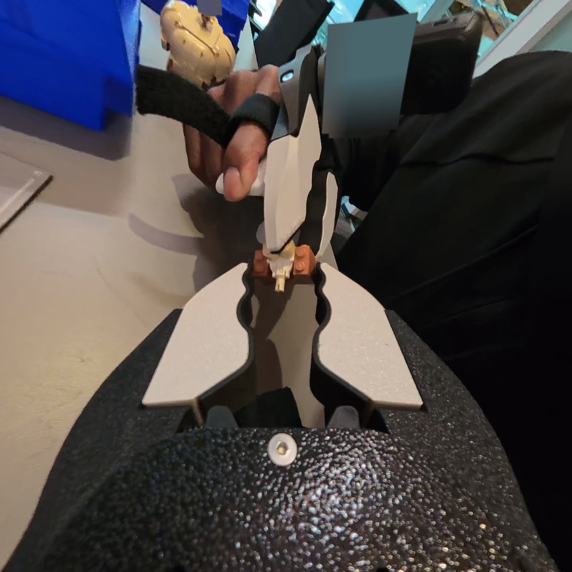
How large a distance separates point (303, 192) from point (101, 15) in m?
0.16

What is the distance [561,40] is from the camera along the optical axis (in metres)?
1.68

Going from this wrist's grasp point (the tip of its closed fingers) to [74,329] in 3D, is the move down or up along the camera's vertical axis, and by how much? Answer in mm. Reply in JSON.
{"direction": "down", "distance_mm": 34}

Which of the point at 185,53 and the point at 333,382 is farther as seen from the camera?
the point at 185,53

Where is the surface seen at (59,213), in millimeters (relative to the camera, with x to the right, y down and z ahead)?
(-144, -46, 153)

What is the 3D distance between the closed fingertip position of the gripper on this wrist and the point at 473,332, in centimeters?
17.2

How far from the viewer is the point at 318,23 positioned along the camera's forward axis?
26.31 inches

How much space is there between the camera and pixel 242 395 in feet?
0.24

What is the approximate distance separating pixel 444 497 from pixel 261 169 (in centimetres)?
13.9

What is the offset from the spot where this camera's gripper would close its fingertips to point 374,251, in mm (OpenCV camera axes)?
(108, -31, 149)

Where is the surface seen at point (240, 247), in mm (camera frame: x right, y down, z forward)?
(-44, -37, 229)

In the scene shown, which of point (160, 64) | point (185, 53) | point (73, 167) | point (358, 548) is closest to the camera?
point (358, 548)

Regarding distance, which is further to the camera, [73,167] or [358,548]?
[73,167]

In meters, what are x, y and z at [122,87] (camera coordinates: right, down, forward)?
(-0.120, -0.146, 0.176)

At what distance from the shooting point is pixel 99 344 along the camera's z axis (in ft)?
0.43

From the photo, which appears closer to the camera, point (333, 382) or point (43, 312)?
point (333, 382)

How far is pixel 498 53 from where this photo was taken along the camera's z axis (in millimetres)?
1904

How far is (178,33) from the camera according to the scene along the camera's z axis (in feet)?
0.80

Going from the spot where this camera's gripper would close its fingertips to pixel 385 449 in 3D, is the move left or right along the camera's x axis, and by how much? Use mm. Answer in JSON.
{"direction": "right", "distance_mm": 21}

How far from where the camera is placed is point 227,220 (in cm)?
23.8

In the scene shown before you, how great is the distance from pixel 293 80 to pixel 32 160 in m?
0.18

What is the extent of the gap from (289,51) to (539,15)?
2411 mm

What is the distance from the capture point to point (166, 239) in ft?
0.61

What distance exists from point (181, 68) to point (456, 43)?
0.27m

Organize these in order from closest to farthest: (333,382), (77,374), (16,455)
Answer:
(333,382)
(16,455)
(77,374)

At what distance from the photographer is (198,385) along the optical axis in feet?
0.21
